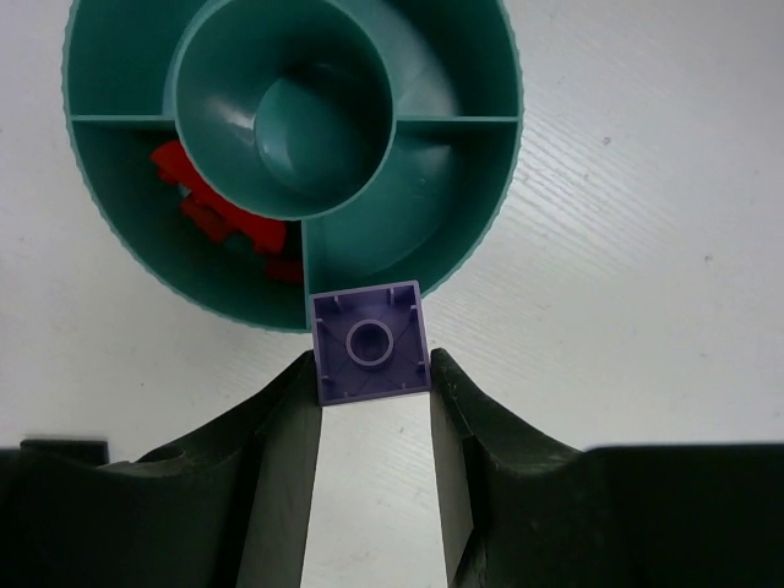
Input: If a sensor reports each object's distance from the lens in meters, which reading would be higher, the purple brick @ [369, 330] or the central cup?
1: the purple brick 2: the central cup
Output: 2
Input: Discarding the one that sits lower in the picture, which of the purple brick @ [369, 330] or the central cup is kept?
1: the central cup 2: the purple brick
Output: 1
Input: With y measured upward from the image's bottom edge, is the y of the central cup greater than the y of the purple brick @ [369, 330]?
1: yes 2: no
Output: 1
